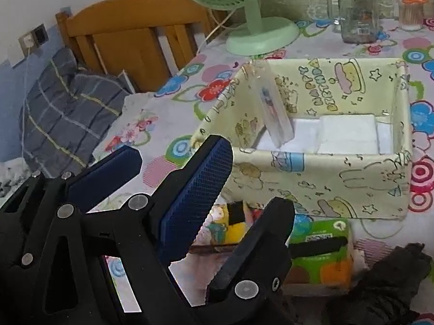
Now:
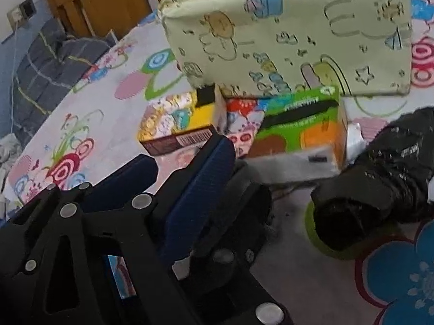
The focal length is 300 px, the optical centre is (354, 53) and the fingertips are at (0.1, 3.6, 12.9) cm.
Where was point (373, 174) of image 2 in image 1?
[371, 308]
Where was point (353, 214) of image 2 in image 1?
out of view
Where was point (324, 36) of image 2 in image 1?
[338, 187]
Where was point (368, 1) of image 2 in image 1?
[376, 171]
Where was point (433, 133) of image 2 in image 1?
[418, 268]
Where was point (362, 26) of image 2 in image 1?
[370, 184]
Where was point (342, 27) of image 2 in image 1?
[353, 184]
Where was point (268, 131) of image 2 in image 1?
[294, 261]
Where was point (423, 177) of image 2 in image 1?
[406, 299]
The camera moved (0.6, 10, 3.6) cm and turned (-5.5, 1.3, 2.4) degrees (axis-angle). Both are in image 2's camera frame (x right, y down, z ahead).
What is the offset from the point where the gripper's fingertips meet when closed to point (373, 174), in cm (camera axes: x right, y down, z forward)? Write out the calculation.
Match in image 1: (371, 308)
Lens distortion: too large to triangulate
Depth ≈ 12.7 cm
Right of the camera ≈ 0.9 cm
Down from the camera ≈ 5.4 cm
Offset = (right, down, depth) − fingertips = (0.9, 5.4, 12.7) − (0.1, 3.6, 12.9) = (0.8, 1.8, -0.2) cm
Would the fingertips close on that exact spot? maybe
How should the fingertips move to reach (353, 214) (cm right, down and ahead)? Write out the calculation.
Match in image 1: out of view, so can't triangulate
Depth ≈ 10.9 cm
Right of the camera ≈ 0.0 cm
Down from the camera ≈ 6.5 cm
Offset = (right, down, depth) − fingertips = (0.0, 6.5, 10.9) − (0.1, 3.6, 12.9) = (-0.1, 2.9, -2.0) cm
Would the fingertips close on that exact spot? no
